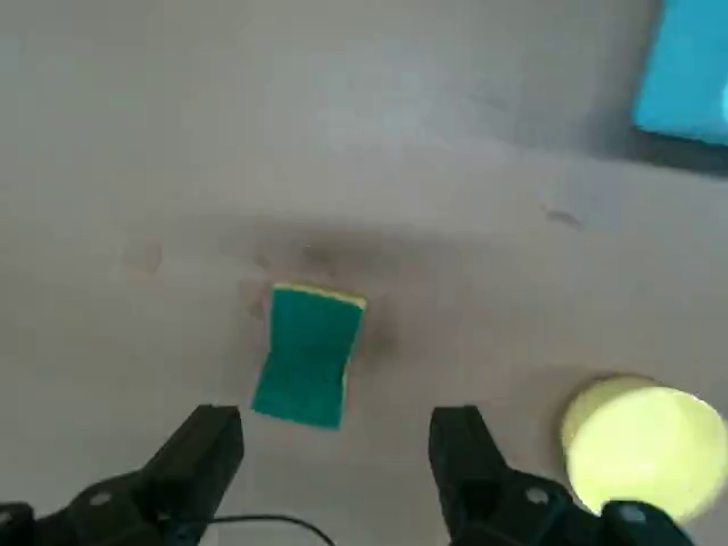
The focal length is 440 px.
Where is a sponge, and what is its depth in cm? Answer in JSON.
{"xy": [314, 321], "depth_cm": 33.2}
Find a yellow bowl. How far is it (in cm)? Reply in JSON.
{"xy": [640, 440], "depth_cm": 35.9}
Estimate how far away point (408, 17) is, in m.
0.299
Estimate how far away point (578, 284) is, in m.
0.343
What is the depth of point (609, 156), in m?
0.320
